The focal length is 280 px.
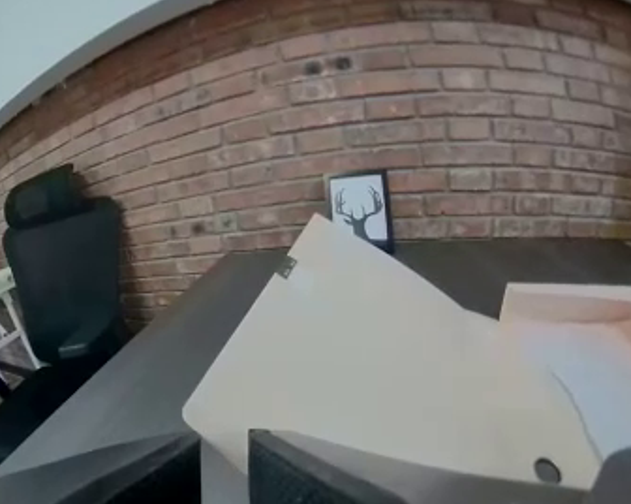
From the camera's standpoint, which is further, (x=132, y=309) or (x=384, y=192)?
(x=132, y=309)

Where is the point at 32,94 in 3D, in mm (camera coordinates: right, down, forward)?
(-861, -587, 589)

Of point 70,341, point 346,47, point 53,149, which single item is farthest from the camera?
point 53,149

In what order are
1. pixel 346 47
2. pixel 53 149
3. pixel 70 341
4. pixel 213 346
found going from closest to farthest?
pixel 213 346 < pixel 70 341 < pixel 346 47 < pixel 53 149

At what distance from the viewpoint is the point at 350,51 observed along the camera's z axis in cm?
64.6

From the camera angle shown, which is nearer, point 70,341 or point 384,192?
point 70,341

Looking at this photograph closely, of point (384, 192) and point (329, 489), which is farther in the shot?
point (384, 192)

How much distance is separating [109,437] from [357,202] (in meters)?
0.670

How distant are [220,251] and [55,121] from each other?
2.546 feet

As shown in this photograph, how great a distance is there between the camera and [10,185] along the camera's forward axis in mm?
756

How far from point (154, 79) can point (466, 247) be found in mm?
913

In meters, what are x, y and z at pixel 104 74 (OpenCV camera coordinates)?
(-0.587, -0.586, 0.652)

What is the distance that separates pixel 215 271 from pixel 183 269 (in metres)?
0.237

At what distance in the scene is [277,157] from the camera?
72.3 cm

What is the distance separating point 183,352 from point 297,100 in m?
0.631

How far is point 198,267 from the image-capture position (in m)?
0.822

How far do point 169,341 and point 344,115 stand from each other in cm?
63.2

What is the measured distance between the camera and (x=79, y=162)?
732 mm

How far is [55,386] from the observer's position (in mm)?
597

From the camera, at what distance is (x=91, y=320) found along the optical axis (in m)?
0.493

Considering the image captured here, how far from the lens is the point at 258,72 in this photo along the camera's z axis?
2.178 ft

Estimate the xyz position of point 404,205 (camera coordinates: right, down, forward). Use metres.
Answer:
(0.223, -0.115, 0.742)

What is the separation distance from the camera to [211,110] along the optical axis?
2.268ft
